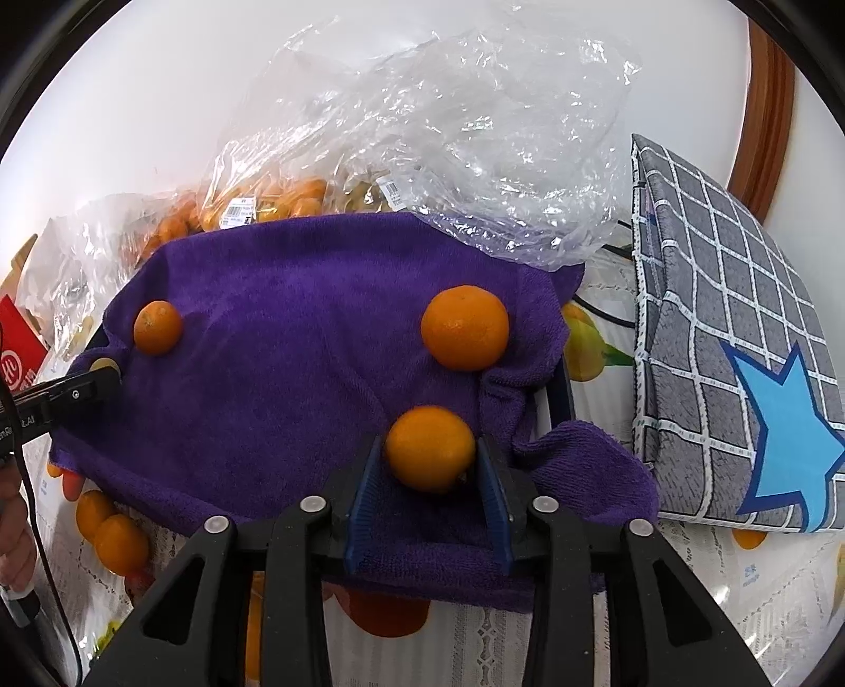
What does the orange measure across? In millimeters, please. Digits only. 31
